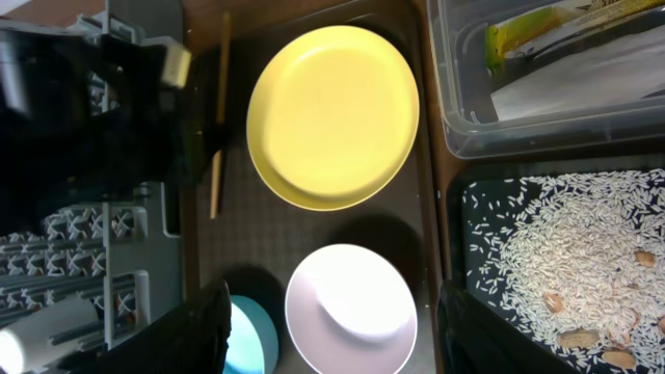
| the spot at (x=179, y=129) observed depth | 0.287 m |
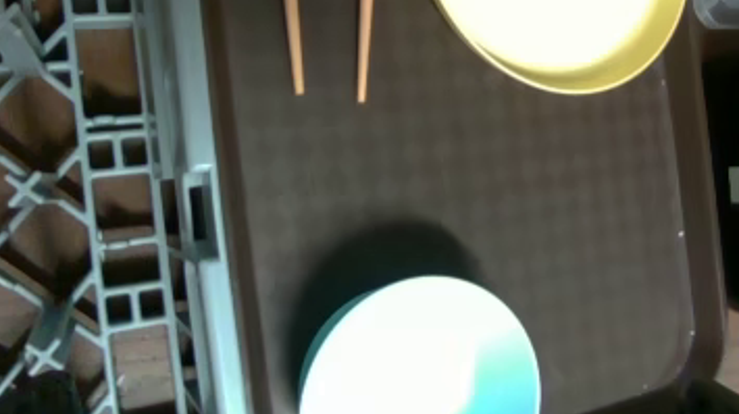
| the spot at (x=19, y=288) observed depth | 0.282 m |
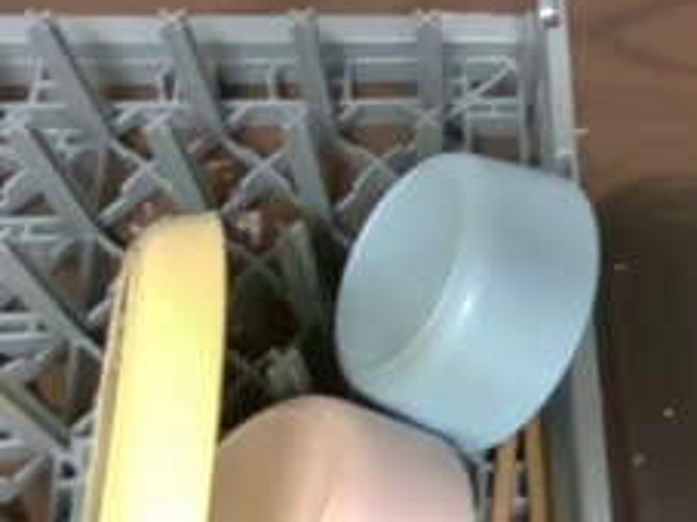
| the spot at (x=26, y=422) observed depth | 0.418 m |
